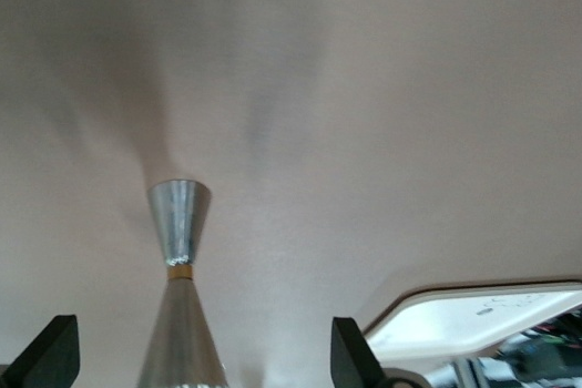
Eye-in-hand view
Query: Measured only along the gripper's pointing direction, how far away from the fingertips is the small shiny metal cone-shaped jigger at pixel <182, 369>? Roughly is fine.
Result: I'd say 0.03m.
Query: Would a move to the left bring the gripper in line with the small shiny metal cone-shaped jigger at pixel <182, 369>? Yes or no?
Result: yes
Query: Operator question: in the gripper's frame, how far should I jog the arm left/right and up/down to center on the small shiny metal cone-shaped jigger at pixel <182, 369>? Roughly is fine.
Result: It's 0.01m to the left and 0.03m down in the gripper's frame.
